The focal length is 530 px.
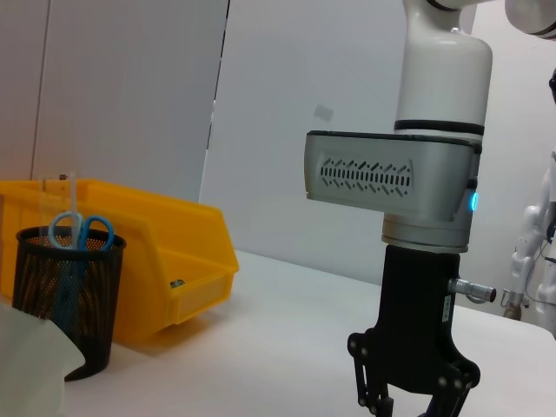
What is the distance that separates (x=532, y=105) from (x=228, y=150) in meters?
1.812

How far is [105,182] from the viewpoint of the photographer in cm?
64.1

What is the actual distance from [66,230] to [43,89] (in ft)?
0.665

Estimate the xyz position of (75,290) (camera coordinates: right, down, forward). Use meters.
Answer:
(-0.149, 0.061, 0.403)

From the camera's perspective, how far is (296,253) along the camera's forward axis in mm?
916

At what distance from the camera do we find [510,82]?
2.280 metres

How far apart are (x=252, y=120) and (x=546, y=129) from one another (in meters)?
1.804

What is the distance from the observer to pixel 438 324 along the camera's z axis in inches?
12.81

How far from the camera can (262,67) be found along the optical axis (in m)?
0.894

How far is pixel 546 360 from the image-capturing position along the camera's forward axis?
2.117 ft

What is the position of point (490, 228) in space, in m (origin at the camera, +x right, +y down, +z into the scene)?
(0.965, 0.078, 2.358)

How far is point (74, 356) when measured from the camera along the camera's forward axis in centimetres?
34.5

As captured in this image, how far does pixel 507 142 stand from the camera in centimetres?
230.3

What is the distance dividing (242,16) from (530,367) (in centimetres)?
67.3

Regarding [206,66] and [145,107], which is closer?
[145,107]

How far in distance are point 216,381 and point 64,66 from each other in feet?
1.239

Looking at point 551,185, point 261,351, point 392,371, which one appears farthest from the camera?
point 551,185

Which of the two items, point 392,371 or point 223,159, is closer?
point 392,371

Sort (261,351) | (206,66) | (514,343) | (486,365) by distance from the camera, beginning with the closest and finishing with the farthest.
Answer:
(261,351)
(486,365)
(514,343)
(206,66)

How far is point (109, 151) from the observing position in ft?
2.253

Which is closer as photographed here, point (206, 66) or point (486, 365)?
point (486, 365)

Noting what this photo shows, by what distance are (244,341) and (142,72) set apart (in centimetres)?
39.2

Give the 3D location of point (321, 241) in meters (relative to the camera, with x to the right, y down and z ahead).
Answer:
(0.085, 0.053, 0.901)
